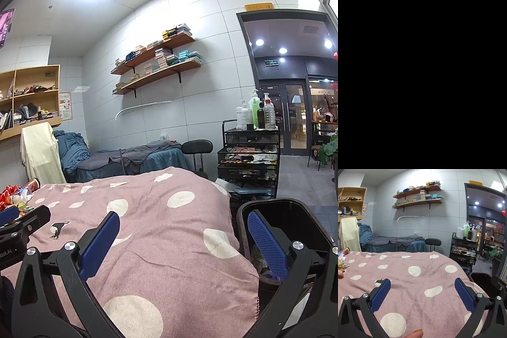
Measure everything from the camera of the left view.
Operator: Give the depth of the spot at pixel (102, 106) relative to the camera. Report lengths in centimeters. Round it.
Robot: Approximately 238 cm
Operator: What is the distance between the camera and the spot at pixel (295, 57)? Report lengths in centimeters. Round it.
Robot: Approximately 240 cm
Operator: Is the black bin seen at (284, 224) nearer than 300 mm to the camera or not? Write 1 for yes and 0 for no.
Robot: 0
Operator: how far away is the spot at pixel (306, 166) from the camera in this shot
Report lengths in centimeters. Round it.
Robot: Approximately 243 cm
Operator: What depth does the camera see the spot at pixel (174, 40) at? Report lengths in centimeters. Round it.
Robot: Approximately 119 cm
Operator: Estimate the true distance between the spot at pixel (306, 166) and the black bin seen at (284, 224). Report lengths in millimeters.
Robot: Approximately 3247 mm
